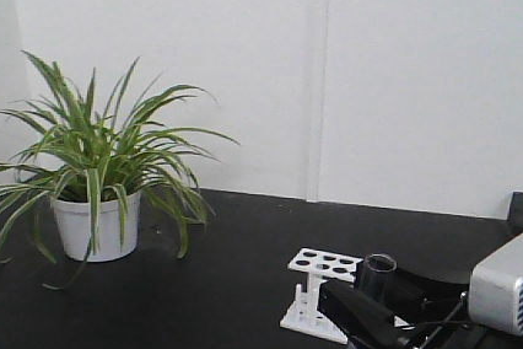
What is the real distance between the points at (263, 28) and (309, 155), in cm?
28.7
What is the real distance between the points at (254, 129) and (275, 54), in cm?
17.1
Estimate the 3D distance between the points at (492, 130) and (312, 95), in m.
0.384
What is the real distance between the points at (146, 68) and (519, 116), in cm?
81.0
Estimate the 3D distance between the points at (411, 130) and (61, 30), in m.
0.828
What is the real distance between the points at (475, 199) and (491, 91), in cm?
23.3
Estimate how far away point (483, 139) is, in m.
1.275
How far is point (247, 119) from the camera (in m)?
1.371
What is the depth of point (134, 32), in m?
1.353
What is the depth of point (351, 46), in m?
1.248
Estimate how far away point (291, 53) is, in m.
1.278
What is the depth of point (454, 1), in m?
1.178
